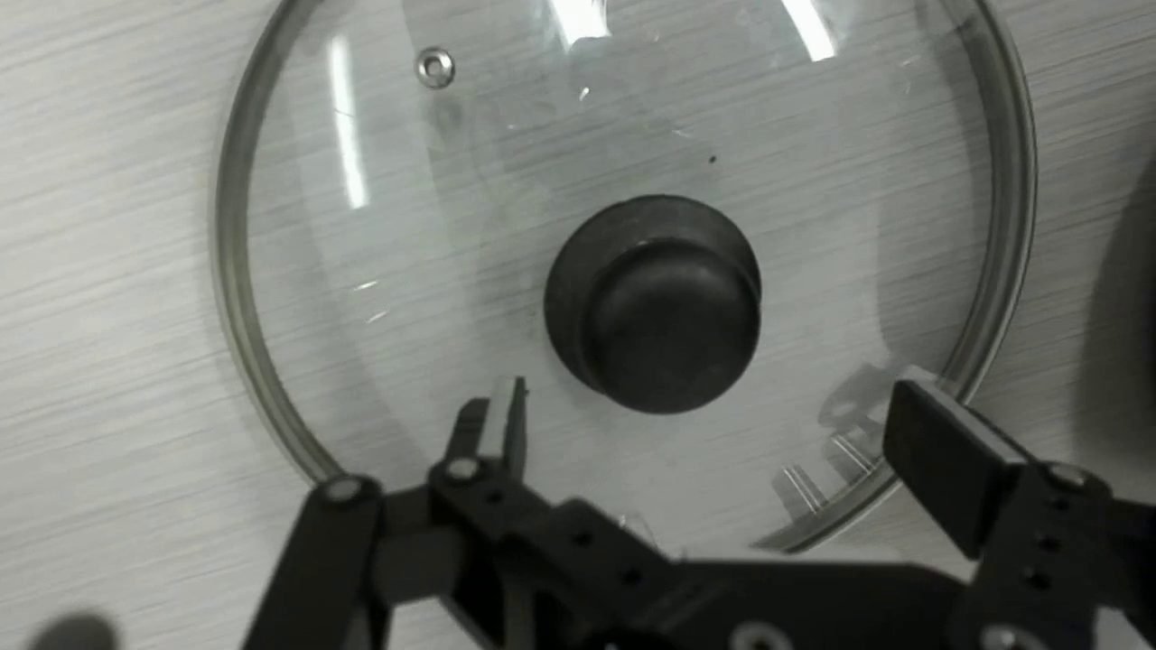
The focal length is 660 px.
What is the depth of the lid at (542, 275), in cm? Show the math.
Actual span ≈ 24.8 cm
Edge pixels: (218, 275), (1021, 275)
Apparent span = 1021 - 218 = 803 px
Depth = focal length * actual span / apparent span = 660 * 24.8 / 803 = 20.4 cm
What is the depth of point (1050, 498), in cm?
10.9
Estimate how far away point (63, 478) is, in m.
0.225
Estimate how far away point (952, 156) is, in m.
0.212
